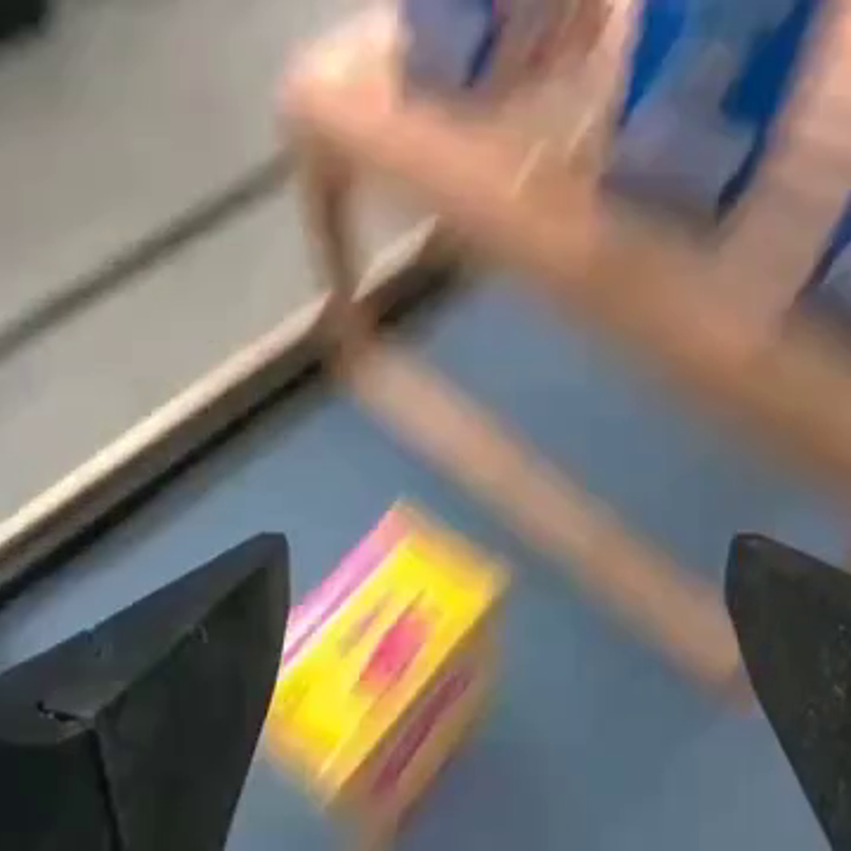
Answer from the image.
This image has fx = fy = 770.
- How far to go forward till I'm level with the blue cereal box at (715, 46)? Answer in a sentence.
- Along the tool axis, the blue cereal box at (715, 46) sits beyond the tool tip by 10.5cm.
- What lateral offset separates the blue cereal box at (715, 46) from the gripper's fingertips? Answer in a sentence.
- The left-right offset of the blue cereal box at (715, 46) with respect to the end effector is 5.4cm right.
